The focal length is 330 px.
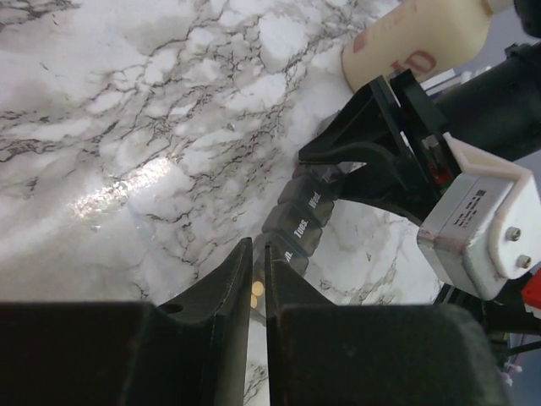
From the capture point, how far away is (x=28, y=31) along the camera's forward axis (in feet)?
0.587

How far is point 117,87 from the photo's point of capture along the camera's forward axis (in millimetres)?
203

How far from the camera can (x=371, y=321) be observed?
33mm

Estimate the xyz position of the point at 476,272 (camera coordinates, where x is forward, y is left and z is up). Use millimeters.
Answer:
(130, -81, -26)

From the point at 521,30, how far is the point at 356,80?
37.7cm

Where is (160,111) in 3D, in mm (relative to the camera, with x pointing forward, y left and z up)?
(218, 75, 63)

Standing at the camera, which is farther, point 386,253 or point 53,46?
point 386,253

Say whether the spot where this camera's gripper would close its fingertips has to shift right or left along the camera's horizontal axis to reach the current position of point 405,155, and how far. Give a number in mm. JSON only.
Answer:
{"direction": "right", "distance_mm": 74}

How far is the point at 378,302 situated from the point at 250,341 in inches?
5.93

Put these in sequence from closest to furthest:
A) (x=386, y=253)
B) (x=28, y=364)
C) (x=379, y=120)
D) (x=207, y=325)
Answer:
1. (x=28, y=364)
2. (x=207, y=325)
3. (x=379, y=120)
4. (x=386, y=253)

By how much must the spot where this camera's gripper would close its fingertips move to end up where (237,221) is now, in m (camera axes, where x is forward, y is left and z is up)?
(0.090, 0.019, 0.009)

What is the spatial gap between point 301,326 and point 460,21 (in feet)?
1.080

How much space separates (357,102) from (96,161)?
0.588 feet

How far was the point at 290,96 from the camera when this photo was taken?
29.8cm

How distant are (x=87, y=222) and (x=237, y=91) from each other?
14.8 centimetres

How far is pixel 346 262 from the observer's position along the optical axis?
0.997ft

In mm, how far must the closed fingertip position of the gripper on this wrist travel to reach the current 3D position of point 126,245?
88

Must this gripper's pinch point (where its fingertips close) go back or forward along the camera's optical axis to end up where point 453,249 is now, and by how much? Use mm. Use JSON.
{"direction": "back", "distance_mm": 21}

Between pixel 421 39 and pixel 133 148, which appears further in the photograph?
pixel 421 39

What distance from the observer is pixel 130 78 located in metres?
0.210

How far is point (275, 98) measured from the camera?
0.286 meters

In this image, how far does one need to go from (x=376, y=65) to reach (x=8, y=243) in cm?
32.5

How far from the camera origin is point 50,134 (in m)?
0.176

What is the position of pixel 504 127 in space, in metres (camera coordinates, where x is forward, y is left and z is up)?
(0.181, -0.128, 0.044)

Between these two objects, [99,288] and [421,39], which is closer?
[99,288]

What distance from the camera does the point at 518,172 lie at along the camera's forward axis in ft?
0.420

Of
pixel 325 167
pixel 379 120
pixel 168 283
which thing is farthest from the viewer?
pixel 325 167
